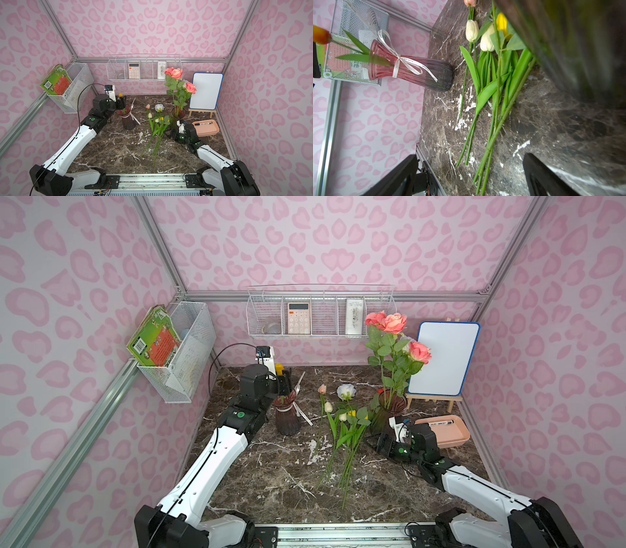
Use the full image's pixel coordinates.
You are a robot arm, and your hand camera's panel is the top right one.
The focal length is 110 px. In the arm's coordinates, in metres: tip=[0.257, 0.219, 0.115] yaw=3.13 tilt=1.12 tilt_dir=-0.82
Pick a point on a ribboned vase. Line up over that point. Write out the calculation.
Ribboned vase: at (407, 71)
Where the gripper would land: (531, 148)
Error right in the picture ~ -0.244 m
Error up in the picture ~ 0.169 m
Picture right, in the arm's axes = (cos(yaw), sin(yaw)) = (cos(3.13), sin(3.13)) = (-1.000, 0.012)
Picture up, in the arm's axes = (-sin(yaw), cos(yaw)) = (-0.012, -1.000)
Move = error right * picture right + error up * picture up = -0.244 * (-1.000, 0.012) + 0.169 * (-0.012, -1.000) = (0.242, -0.172) m
Target = tip + move = (0.257, 0.219) + (0.242, -0.172) = (0.499, 0.047) m
Distance to move = sqrt(0.242**2 + (-0.172)**2) = 0.297 m
Lined up to begin with (within 0.02 m)? 0.297 >= 0.02, so no
